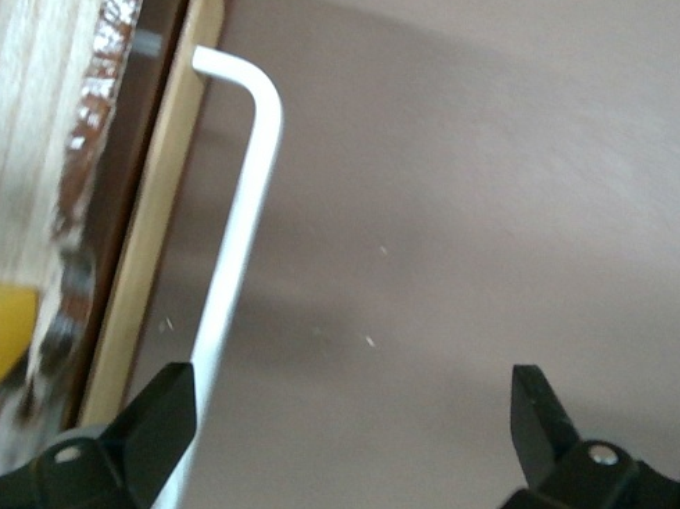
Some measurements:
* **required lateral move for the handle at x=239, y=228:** left
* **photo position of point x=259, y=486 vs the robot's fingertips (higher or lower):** lower
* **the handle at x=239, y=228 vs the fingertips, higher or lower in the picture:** higher
